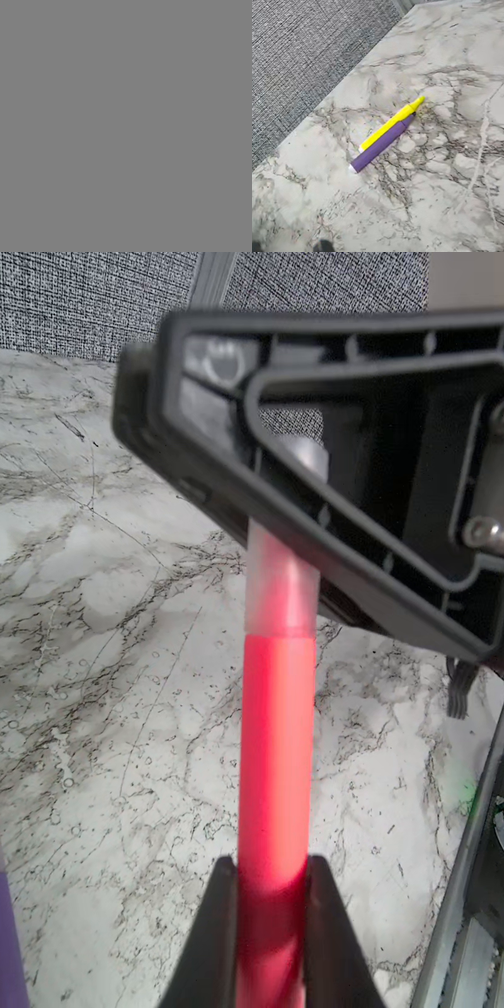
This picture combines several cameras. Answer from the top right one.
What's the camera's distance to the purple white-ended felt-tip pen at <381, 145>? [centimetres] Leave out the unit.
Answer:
48.7
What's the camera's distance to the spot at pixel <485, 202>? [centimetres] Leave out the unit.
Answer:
36.4
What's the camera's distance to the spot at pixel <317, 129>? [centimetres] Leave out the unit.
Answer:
62.9
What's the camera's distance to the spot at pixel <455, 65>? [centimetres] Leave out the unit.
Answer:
54.6
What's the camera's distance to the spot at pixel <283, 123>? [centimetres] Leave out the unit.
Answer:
73.8
